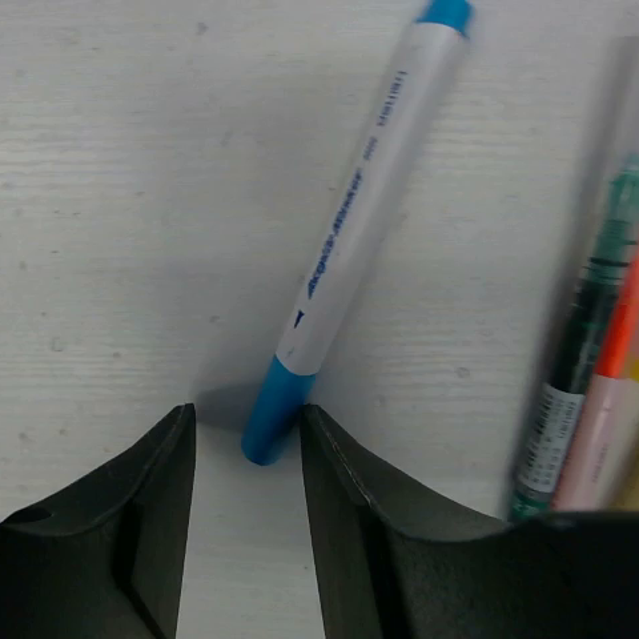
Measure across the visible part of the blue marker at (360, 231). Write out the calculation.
Actual size ≈ 1.4 cm
Opposite edges: (330, 218), (381, 240)
Apparent size = √((381 - 330)² + (240 - 218)²) = 56 px
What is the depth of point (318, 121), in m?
0.127
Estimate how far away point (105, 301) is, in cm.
14.7
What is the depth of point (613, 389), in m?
0.132
